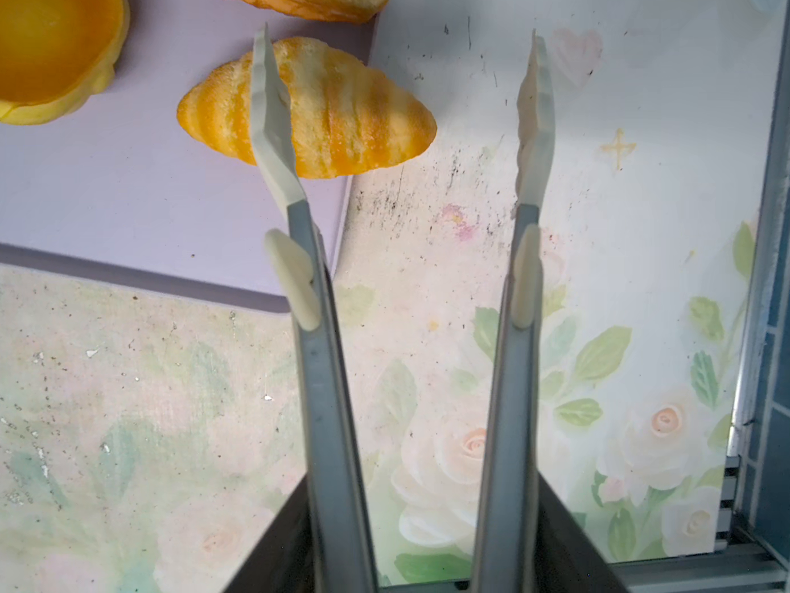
- fingertip plane to the croissant @ [351, 110] (centimetres): 14.6
- TCP lateral offset to the croissant @ [351, 110] (centimetres): 3.0 left
